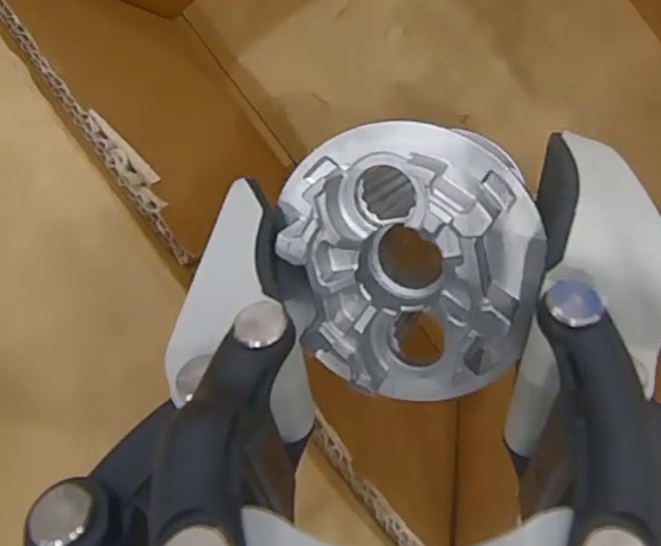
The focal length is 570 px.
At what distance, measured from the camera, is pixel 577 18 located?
0.29 m

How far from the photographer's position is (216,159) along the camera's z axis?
278mm

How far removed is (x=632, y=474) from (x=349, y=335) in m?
0.06

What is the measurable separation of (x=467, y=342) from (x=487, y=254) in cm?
1.8

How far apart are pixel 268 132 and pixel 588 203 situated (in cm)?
27.9

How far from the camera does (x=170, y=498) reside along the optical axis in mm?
77

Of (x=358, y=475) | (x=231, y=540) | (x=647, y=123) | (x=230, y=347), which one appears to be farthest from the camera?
(x=647, y=123)

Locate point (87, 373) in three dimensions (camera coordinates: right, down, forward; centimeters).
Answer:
(-7.9, 3.3, 21.8)

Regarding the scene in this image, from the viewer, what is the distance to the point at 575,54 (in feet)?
0.97

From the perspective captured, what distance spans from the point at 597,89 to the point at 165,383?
261mm

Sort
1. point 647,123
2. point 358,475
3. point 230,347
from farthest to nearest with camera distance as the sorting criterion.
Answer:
1. point 647,123
2. point 358,475
3. point 230,347

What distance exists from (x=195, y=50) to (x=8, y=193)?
16.5cm

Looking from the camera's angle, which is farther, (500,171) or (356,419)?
(356,419)

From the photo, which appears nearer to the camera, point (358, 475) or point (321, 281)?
point (321, 281)

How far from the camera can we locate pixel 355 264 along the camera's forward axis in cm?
11.2

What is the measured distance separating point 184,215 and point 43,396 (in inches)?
2.90

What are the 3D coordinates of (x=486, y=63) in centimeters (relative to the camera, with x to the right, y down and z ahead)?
(8.8, -11.7, 30.9)

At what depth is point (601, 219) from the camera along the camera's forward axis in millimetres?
88

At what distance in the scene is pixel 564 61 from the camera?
0.978ft

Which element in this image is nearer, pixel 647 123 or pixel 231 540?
pixel 231 540

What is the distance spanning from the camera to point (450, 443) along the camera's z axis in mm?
303

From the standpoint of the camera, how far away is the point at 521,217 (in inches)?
4.01

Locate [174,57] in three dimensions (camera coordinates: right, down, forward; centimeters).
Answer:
(-8.4, -11.2, 30.8)
